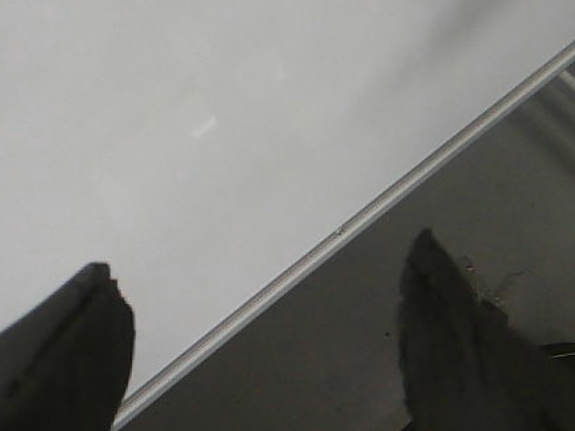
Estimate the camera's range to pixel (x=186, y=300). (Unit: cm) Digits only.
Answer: 42.1
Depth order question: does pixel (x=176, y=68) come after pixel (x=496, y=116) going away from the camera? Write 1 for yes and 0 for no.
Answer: 0
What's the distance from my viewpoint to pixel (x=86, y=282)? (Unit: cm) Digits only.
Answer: 10.3
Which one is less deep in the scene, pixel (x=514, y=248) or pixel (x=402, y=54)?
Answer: pixel (x=402, y=54)
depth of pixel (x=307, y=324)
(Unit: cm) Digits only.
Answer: 115.3
